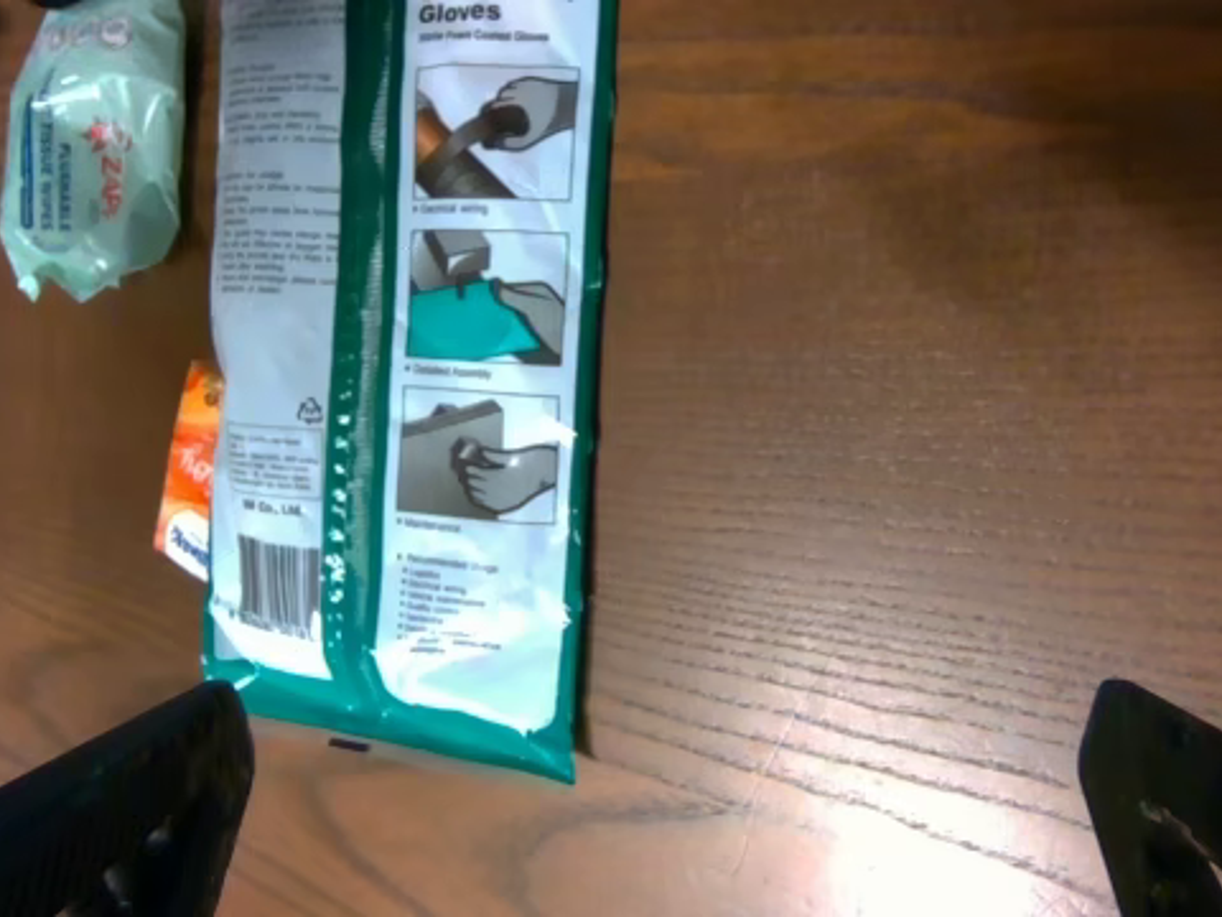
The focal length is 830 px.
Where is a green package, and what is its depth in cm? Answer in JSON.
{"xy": [92, 138], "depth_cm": 30.9}
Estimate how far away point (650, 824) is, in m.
0.249
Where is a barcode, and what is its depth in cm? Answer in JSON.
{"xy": [281, 569], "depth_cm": 26.6}
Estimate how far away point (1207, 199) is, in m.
0.175
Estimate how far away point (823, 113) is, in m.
0.210
